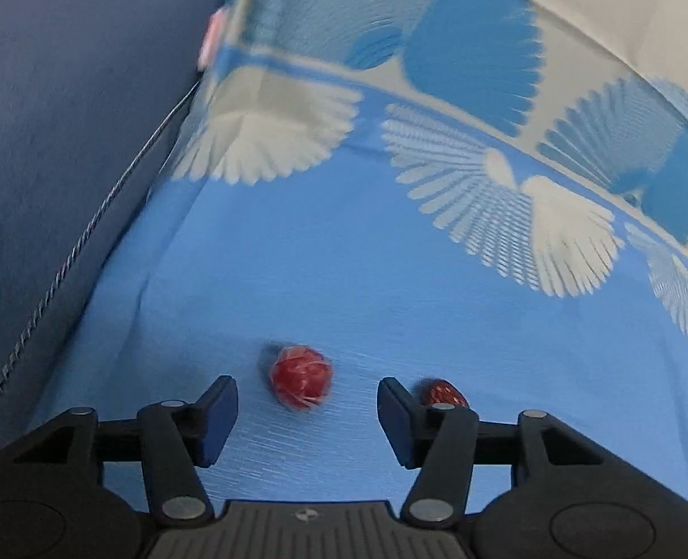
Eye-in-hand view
<question>Which one is closer up, the round red fruit seen at x=301, y=375 or the point at x=214, y=124?</question>
<answer>the round red fruit seen at x=301, y=375</answer>
<question>Which one is closer up, the point at x=323, y=235 or the darker red oblong fruit seen at x=441, y=391?</question>
<answer>the darker red oblong fruit seen at x=441, y=391</answer>
<question>Which one is closer up, the point at x=466, y=92 or the point at x=147, y=324?</question>
<answer>the point at x=147, y=324</answer>
<question>Which one is closer up, the point at x=459, y=394 or the point at x=281, y=187?</question>
<answer>the point at x=459, y=394</answer>
<question>how far is it the darker red oblong fruit seen at x=441, y=391 to the point at x=159, y=491
Answer in mm.</question>
<answer>192 millimetres</answer>
<question>Depth estimate for the point at x=159, y=491, please. Answer in mm.</question>
<answer>61 millimetres</answer>
<question>Between the point at x=147, y=324 and the round red fruit seen at x=301, y=375, how far is it (mm)?</question>
<answer>91 millimetres</answer>
